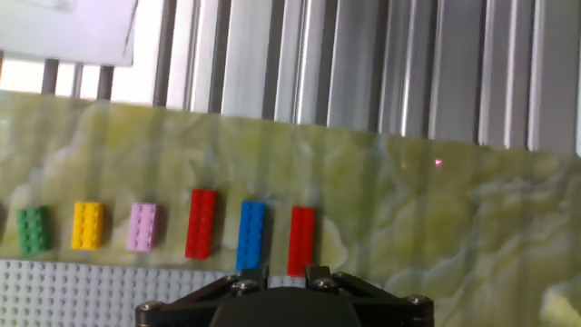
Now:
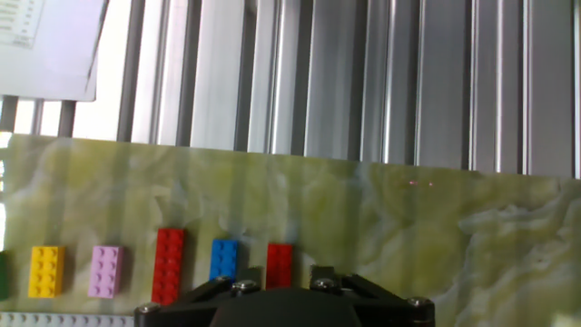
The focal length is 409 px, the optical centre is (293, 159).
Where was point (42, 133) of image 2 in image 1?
[81, 96]
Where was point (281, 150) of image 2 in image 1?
[306, 118]
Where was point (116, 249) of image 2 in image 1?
[153, 206]
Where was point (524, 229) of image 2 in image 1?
[527, 200]
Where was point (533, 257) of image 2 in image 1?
[534, 227]
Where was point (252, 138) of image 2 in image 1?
[279, 106]
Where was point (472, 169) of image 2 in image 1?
[482, 143]
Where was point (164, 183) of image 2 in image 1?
[197, 147]
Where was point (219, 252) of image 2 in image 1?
[248, 212]
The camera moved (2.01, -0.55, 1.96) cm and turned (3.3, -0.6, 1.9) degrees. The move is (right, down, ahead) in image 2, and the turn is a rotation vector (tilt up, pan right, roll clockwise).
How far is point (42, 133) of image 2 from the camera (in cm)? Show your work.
Same point in image 1: (81, 96)
Lens distortion: small
Without the rotation = (81, 96) rotated by (-3.3, 0.6, -1.9) degrees = (86, 127)
Shift in x = 86 − 42 = 44 px
Pixels from centre = 86 − 293 = -207 px
Depth = (focal length × move right − pixels from centre × move ahead) / shift = (409 × 2.01 − (-207) × 1.96) / 44 = (822.09 − (-405.72)) / 44 = 1227.81 / 44 = 27.9 cm
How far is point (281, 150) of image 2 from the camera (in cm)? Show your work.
Same point in image 1: (306, 118)
Lens distortion: small
Without the rotation = (306, 118) rotated by (-3.3, 0.6, -1.9) degrees = (309, 141)
Shift in x = 309 − 281 = 28 px
Pixels from centre = 309 − 293 = 16 px
Depth = (focal length × move right − pixels from centre × move ahead) / shift = (409 × 2.01 − 16 × 1.96) / 28 = (822.09 − 31.36) / 28 = 790.73 / 28 = 28.2 cm
